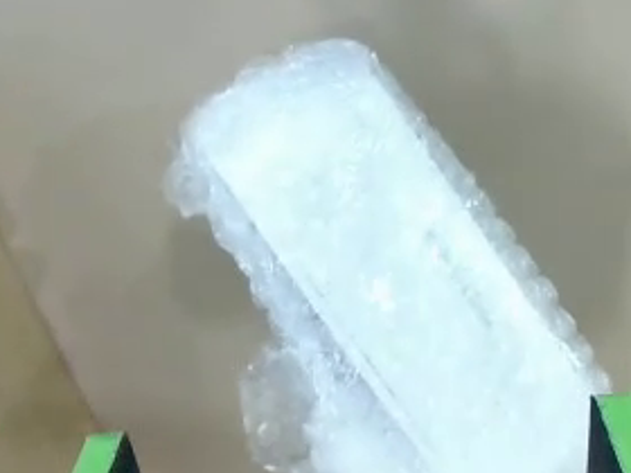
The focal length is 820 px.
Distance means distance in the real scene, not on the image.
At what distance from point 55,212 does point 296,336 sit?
0.134m

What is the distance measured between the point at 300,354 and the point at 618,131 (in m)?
0.138

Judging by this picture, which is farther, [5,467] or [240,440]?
[240,440]

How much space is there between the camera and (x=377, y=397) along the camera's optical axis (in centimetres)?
20.7

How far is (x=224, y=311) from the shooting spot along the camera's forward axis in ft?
0.971

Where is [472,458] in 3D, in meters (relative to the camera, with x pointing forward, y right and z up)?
(0.207, 0.041, -0.058)

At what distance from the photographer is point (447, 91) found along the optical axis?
0.271 m

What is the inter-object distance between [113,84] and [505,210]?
0.480 feet

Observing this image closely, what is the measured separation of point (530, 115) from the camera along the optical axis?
26.9 cm

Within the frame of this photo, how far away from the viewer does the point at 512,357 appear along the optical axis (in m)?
0.205

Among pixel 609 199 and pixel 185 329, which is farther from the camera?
pixel 185 329

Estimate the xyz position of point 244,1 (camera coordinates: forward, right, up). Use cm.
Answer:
(27.6, -2.5, 8.1)

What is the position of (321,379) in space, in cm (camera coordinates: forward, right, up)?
(21.0, 0.1, -3.7)

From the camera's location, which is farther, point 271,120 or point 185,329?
point 185,329

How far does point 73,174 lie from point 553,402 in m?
0.188

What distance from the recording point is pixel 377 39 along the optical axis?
272 millimetres

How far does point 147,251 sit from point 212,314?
0.109 feet

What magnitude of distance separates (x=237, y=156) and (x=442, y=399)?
8.0 cm

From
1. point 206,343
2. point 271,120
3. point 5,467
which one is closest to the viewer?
point 271,120

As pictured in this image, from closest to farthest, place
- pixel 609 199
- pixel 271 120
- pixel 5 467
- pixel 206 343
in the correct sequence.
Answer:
pixel 271 120
pixel 5 467
pixel 609 199
pixel 206 343

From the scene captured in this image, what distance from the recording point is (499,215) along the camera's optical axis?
276 millimetres

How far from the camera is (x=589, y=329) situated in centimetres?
27.9

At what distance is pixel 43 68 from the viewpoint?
290 mm
